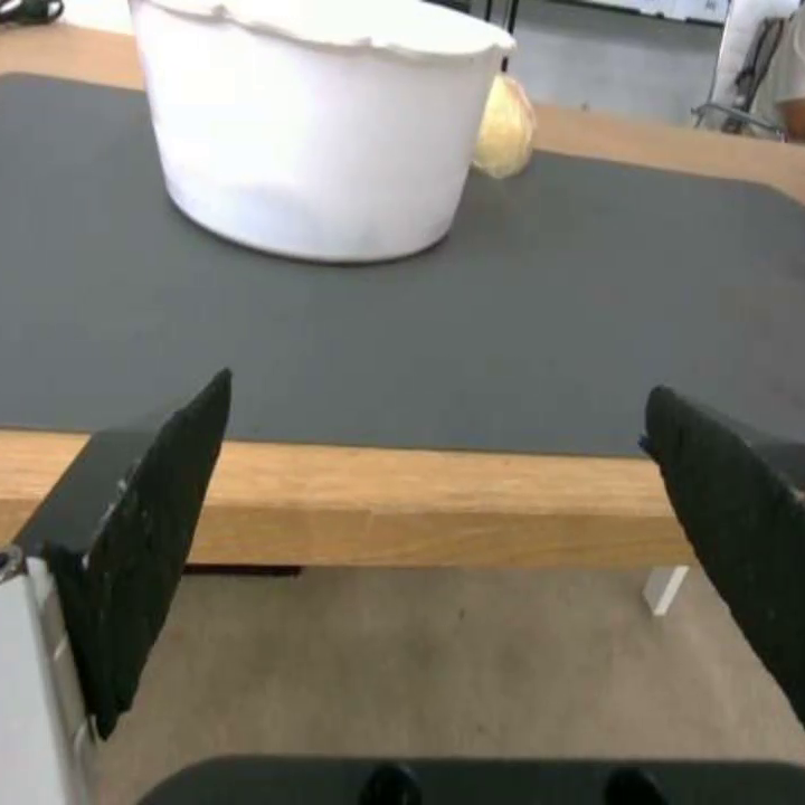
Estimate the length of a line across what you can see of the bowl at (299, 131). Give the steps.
Physical size ≈ 18.3 cm
Endpoints: (154, 131), (480, 131)
Size in the image = 480 − 154 = 326 px
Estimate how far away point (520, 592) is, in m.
1.234
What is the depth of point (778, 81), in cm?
183.4
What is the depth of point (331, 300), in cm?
28.6
